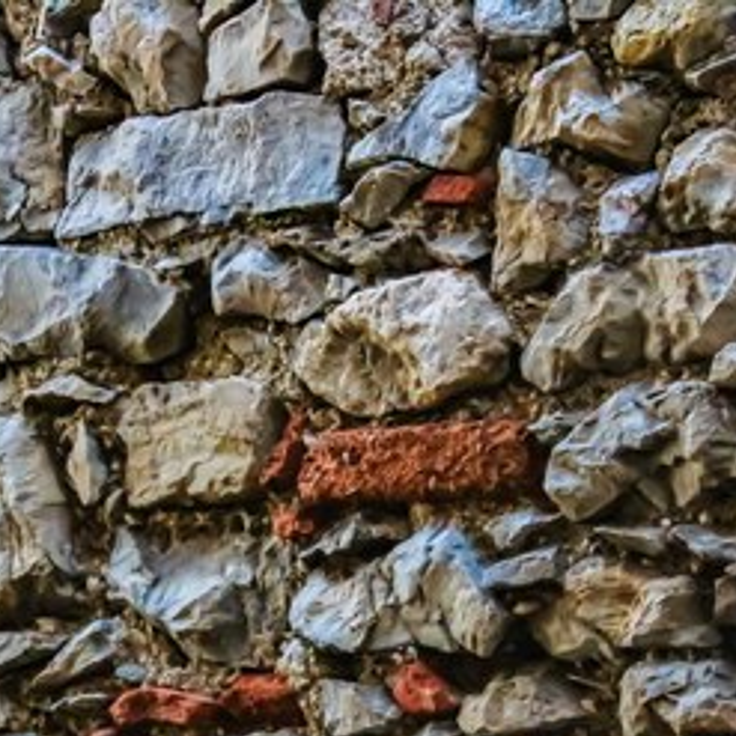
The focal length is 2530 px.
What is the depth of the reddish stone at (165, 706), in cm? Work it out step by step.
Opposite edges: (110, 705), (222, 709)
Actual size ~ 10.9 cm
Size in pixels = sqrt((222 - 110)**2 + (709 - 705)**2) = 112 px
Distance = focal length * actual size / size in pixels = 2530 * 10.9 / 112 = 246.2 cm
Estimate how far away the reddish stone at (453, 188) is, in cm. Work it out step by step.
Opposite edges: (421, 193), (494, 186)
Actual size ~ 6.8 cm
Size in pixels = sqrt((494 - 421)**2 + (193 - 186)**2) = 73 px
Distance = focal length * actual size / size in pixels = 2530 * 6.8 / 73 = 235.7 cm
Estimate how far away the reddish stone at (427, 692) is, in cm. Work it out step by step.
Opposite edges: (389, 689), (454, 689)
Actual size ~ 5.9 cm
Size in pixels = 454 - 389 = 65 px
Distance = focal length * actual size / size in pixels = 2530 * 5.9 / 65 = 229.6 cm
